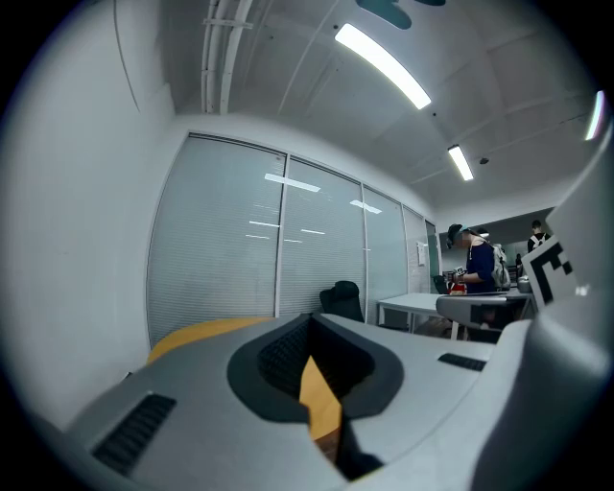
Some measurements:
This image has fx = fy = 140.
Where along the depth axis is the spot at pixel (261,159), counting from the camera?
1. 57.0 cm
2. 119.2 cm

2.

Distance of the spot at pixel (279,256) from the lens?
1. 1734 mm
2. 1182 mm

2.

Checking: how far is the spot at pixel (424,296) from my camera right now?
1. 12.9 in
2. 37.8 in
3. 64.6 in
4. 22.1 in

3.

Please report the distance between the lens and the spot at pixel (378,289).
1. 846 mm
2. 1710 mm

2.

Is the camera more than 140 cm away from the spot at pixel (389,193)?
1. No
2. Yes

2.

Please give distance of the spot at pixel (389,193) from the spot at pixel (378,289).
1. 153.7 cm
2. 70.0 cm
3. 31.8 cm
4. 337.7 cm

1.

